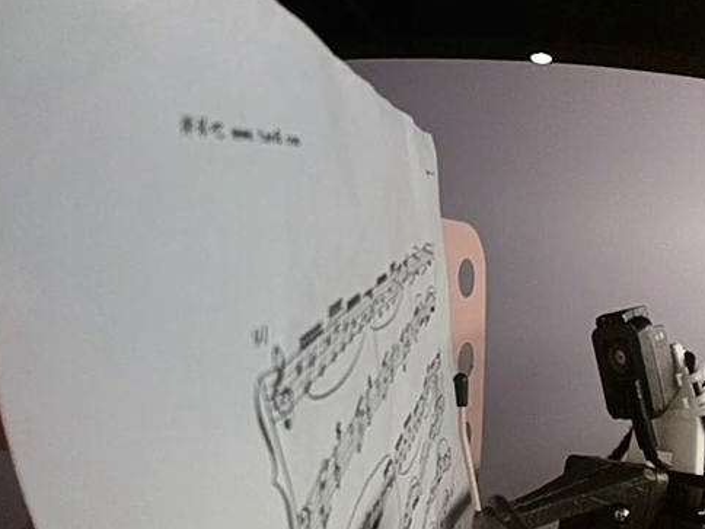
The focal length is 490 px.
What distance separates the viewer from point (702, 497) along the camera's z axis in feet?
0.514

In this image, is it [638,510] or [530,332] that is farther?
[530,332]

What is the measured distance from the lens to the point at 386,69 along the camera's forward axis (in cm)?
65.7

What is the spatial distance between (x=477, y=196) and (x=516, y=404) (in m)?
0.275

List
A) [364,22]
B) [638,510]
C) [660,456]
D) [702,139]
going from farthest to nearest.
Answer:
[364,22] → [702,139] → [660,456] → [638,510]

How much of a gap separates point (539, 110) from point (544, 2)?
88.50 inches

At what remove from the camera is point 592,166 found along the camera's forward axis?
55.1 cm

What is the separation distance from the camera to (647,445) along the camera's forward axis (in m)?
0.198

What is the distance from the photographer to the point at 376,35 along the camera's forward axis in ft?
9.848

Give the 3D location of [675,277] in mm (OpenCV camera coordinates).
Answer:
(396, 16, 513)

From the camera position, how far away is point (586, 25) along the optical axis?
7.893 ft

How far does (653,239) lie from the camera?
20.62 inches

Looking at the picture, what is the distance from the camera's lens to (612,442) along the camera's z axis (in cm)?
54.2

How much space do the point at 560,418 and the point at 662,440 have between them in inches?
16.14

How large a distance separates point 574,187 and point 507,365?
0.241 meters

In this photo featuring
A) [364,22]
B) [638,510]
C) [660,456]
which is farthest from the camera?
[364,22]

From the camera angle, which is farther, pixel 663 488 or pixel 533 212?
pixel 533 212

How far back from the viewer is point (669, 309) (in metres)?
0.516

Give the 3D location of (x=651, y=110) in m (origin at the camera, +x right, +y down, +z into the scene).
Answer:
(0.374, -0.195, 0.515)

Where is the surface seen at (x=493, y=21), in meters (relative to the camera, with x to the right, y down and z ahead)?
(0.843, -1.484, 2.651)

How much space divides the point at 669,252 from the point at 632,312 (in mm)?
403

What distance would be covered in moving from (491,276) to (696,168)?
30.4cm

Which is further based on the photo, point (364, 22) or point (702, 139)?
point (364, 22)
